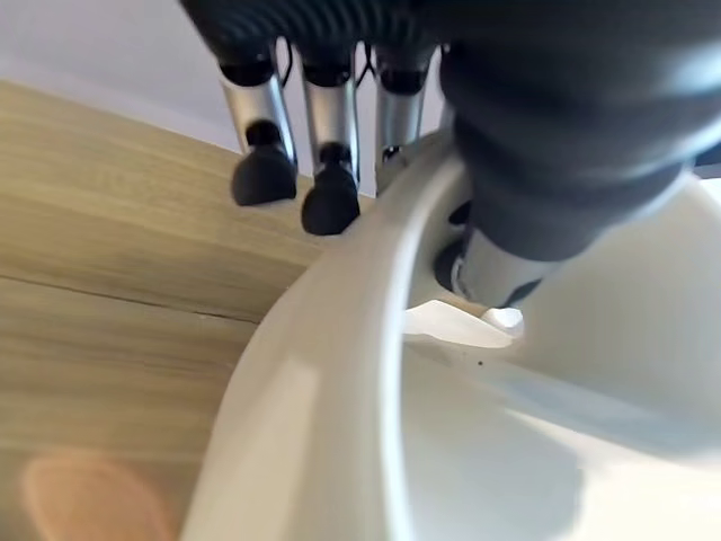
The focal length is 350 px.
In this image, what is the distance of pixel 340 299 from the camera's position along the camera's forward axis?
68mm

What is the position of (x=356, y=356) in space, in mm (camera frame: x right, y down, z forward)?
(-2, 11, 60)

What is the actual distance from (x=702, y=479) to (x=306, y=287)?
17.0cm

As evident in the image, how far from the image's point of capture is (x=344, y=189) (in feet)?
0.414

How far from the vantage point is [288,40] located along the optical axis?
0.258 feet

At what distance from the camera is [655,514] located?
0.138 metres

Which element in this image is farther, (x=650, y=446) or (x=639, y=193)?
(x=650, y=446)

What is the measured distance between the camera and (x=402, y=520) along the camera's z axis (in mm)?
50

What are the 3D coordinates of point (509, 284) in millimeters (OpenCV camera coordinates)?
(36, -2, 90)

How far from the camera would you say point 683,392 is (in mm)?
134

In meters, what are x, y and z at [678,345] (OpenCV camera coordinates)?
(0.115, 0.020, 0.131)

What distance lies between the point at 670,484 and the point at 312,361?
0.159m

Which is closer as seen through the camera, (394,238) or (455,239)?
(394,238)

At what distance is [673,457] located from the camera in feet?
0.430

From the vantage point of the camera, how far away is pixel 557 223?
67 mm

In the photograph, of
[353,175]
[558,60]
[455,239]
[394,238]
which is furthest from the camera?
[353,175]

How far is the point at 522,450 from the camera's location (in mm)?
158

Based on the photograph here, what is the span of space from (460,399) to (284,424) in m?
0.129

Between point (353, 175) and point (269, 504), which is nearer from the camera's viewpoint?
point (269, 504)

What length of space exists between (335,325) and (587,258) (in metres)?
0.109

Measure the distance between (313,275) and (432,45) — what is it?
6.1cm

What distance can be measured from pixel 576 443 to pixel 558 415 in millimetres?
16

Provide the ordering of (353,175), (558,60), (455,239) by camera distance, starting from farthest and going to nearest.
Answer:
(353,175), (455,239), (558,60)
